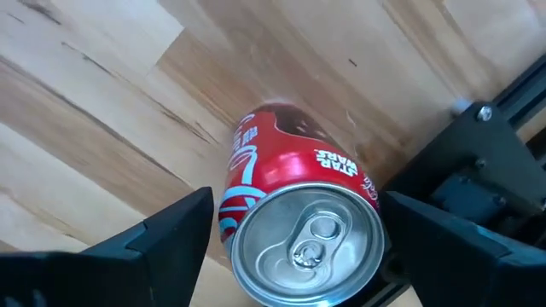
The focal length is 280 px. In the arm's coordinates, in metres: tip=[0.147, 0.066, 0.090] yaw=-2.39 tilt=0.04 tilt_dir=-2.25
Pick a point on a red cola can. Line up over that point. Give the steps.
Red cola can: at (293, 217)
Going straight down, the gripper lands at: (305, 200)
Offset right in the picture ≈ -0.005 m
Offset up in the picture ≈ -0.002 m
Picture right, in the arm's axes = (cos(yaw), sin(yaw)) = (cos(-2.39), sin(-2.39)) = (-0.731, -0.683)
Picture up, in the arm's axes = (-sin(yaw), cos(yaw)) = (0.683, -0.731)
Move = offset right × picture right + offset up × picture up = -0.005 × (-0.731, -0.683) + (-0.002) × (0.683, -0.731) = (0.002, 0.005) m
Target = tip + move = (0.147, 0.066) + (0.002, 0.005) = (0.149, 0.071) m
Distance to move = √(0.002² + 0.005²) = 0.005 m
Lined up before the move (within 0.02 m)? 0.005 < 0.02, so yes
